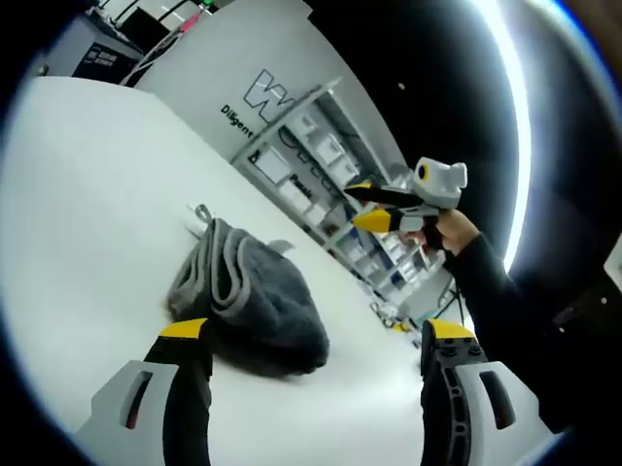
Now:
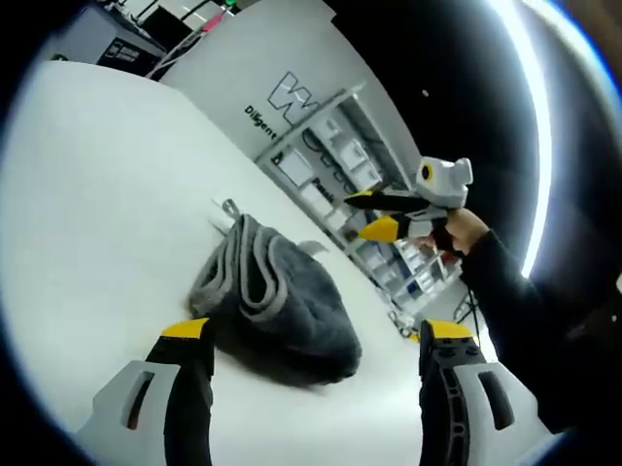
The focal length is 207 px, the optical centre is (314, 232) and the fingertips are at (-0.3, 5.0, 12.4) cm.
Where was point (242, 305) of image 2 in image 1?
[213, 303]
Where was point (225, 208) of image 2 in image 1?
[198, 213]
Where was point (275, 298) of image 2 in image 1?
[239, 294]
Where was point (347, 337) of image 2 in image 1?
[312, 328]
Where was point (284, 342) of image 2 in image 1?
[252, 334]
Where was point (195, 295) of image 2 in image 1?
[173, 296]
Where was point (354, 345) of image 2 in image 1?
[320, 335]
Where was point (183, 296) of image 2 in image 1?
[162, 297]
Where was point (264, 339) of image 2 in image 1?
[234, 332]
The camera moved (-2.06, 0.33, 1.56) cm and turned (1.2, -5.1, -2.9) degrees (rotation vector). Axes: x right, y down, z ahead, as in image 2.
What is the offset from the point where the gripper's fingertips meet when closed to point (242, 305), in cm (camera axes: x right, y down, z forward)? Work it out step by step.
In image 1: (213, 303)
Lens distortion: too large to triangulate
Depth by eye ≈ 14.9 cm
Right of the camera ≈ -5.7 cm
Down from the camera ≈ 5.8 cm
From the fingertips = (right, down, depth) - fingertips = (-5.7, 5.8, 14.9) - (-0.3, 5.0, 12.4) = (-5.4, 0.8, 2.5) cm
If I closed now, would that point be between the fingertips? no
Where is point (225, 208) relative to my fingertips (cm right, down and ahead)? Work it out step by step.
In image 1: (198, 213)
Lens distortion: too large to triangulate
Depth by eye ≈ 26.7 cm
Right of the camera ≈ -12.3 cm
Down from the camera ≈ -3.3 cm
From the fingertips = (right, down, depth) - fingertips = (-12.3, -3.3, 26.7) - (-0.3, 5.0, 12.4) = (-12.0, -8.3, 14.3) cm
If I closed now, would that point be between the fingertips? no
